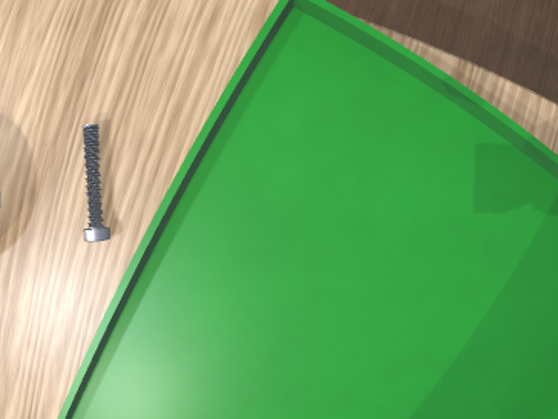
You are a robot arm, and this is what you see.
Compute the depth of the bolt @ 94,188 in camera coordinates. Close to 26.2 cm.
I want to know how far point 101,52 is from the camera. About 26.8 cm.
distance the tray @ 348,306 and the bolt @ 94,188 Straight line: 15.6 cm.
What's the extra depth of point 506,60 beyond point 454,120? Point 506,60 is farther by 63.4 cm.
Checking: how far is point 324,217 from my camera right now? It's roughly 27.0 cm from the lens.
